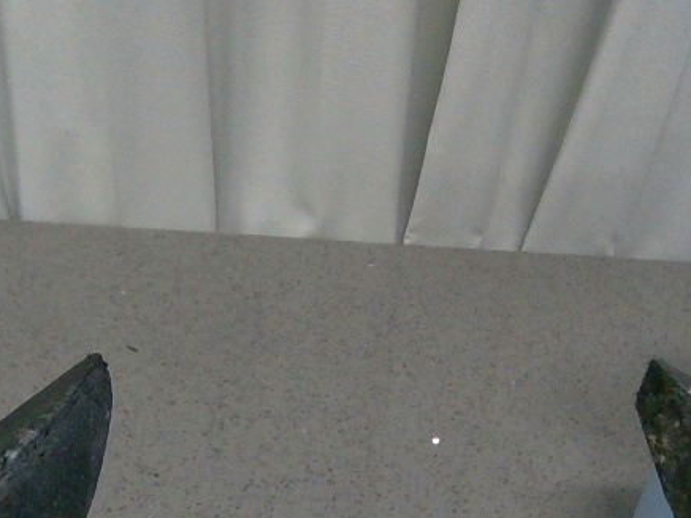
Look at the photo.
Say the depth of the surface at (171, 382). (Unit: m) 0.473 meters
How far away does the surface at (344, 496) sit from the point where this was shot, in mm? 405 millimeters
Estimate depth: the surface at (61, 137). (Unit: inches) 24.0 inches
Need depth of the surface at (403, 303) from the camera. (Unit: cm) 58.4 centimeters
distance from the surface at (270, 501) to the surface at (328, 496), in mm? 38 millimeters
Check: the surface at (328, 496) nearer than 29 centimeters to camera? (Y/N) N
